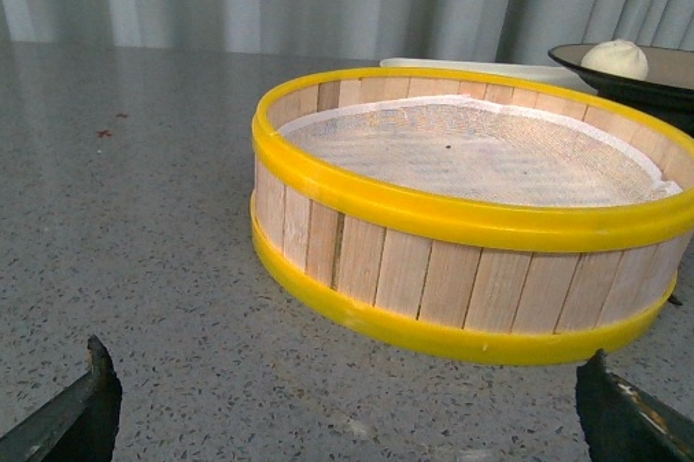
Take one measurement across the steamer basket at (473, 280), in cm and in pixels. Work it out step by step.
Actual span ≈ 18.0 cm
Edges: (256, 184), (684, 248)
Span in the image = √((684 - 256)² + (248 - 184)²) = 433 px
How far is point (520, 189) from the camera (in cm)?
29.5
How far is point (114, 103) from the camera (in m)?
0.499
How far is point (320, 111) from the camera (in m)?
0.344
